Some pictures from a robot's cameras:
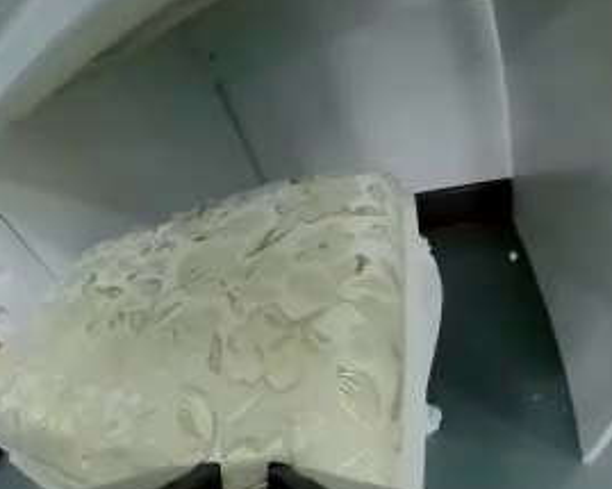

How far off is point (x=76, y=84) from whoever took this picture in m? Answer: Maybe 0.41 m.
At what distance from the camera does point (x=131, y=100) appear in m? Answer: 0.51 m from the camera.
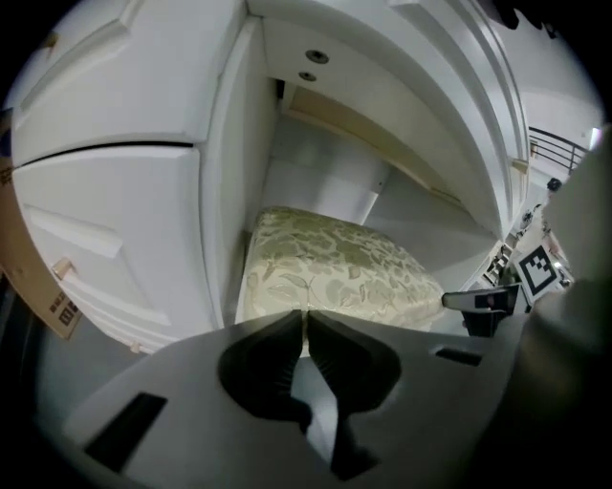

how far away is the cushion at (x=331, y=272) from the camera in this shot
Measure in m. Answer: Somewhere near 0.13 m.
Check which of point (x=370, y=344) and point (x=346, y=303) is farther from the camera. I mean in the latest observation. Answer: The more distant is point (x=346, y=303).
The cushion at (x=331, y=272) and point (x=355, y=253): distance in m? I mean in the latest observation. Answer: Best guess: 0.05 m.
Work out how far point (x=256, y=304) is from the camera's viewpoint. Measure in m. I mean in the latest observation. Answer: That's 0.11 m.
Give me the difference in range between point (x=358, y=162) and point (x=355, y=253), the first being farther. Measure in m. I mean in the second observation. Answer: 0.43 m behind.
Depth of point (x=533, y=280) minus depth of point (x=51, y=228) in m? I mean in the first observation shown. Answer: Close to 0.29 m.
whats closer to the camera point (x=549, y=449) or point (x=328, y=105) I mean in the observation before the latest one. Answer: It's point (x=549, y=449).
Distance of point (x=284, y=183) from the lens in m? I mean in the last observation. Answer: About 0.59 m.
